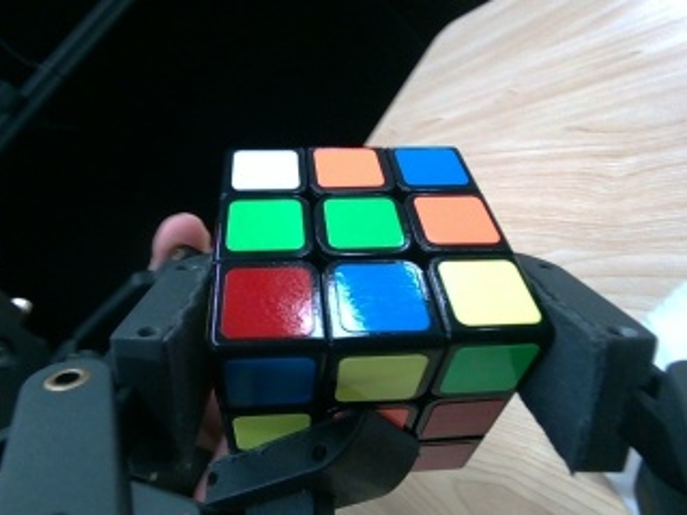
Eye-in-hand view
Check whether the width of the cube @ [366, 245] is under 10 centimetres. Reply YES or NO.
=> YES
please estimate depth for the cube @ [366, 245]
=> 8.4 centimetres
